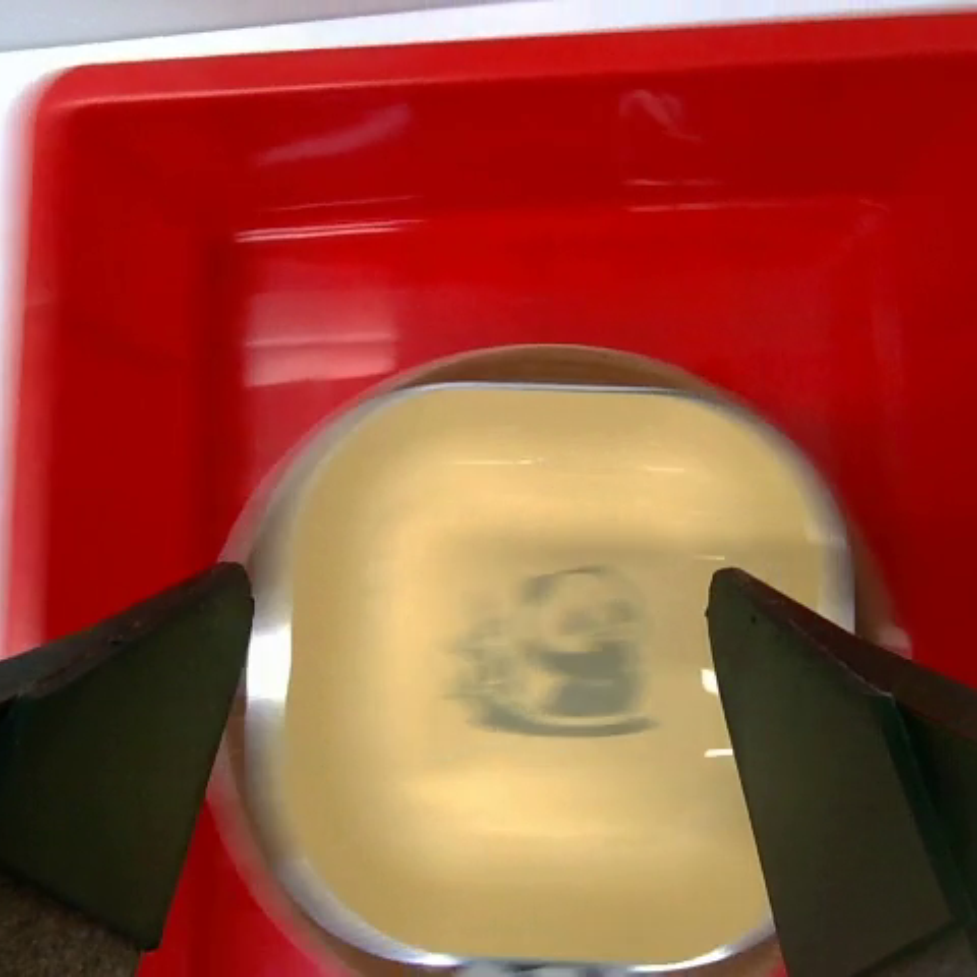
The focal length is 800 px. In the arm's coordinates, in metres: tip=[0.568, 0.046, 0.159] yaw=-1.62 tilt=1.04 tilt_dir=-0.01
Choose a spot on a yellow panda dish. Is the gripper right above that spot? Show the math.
Yellow panda dish: pixel (499, 774)
Going straight down, the gripper lands at: (506, 595)
Gap right in the picture ~ -0.002 m
Gap up in the picture ~ -0.048 m
Picture right, in the arm's axes = (cos(yaw), sin(yaw)) = (cos(-1.62), sin(-1.62)) = (-0.049, -0.999)
Picture up, in the arm's axes = (-sin(yaw), cos(yaw)) = (0.999, -0.049)
Move = gap right * picture right + gap up * picture up = -0.002 * (-0.049, -0.999) + (-0.048) * (0.999, -0.049) = (-0.048, 0.004) m
New position = tip + move = (0.568, 0.046) + (-0.048, 0.004) = (0.520, 0.050) m
Distance to move = sqrt((-0.048)**2 + 0.004**2) = 0.048 m
Lined up (within 0.02 m)? 0.048 >= 0.02, so no
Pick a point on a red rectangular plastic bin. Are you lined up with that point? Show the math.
Red rectangular plastic bin: pixel (794, 212)
Going straight down, the gripper lands at: (506, 595)
Gap right in the picture ~ 0.099 m
Gap up in the picture ~ 0.137 m
Picture right, in the arm's axes = (cos(yaw), sin(yaw)) = (cos(-1.62), sin(-1.62)) = (-0.049, -0.999)
Picture up, in the arm's axes = (-sin(yaw), cos(yaw)) = (0.999, -0.049)
Move = gap right * picture right + gap up * picture up = 0.099 * (-0.049, -0.999) + 0.137 * (0.999, -0.049) = (0.132, -0.106) m
New position = tip + move = (0.568, 0.046) + (0.132, -0.106) = (0.700, -0.060) m
Distance to move = sqrt(0.132**2 + (-0.106)**2) = 0.169 m
Lined up (within 0.02 m)? 0.169 >= 0.02, so no
